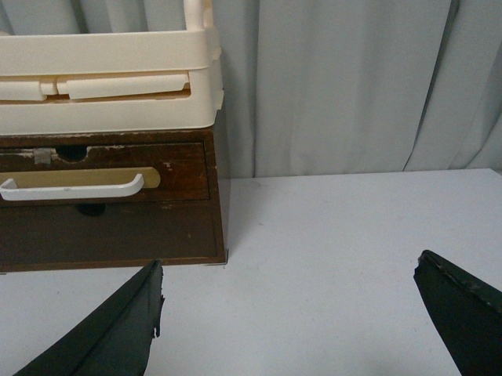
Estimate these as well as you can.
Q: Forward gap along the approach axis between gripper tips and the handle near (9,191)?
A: 24.4 cm.
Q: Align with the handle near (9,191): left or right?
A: Left.
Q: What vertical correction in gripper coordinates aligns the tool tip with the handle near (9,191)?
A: Down 11.6 cm.
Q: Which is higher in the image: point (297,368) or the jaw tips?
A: The jaw tips.
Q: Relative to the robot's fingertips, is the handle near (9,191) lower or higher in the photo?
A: Higher.
